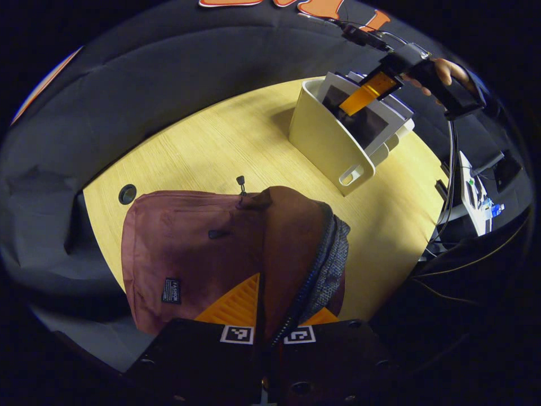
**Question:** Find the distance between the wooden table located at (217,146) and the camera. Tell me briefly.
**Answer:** Looking through the camera, the wooden table located at (217,146) is about 0.405 m away.

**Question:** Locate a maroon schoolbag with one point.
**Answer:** (183,248)

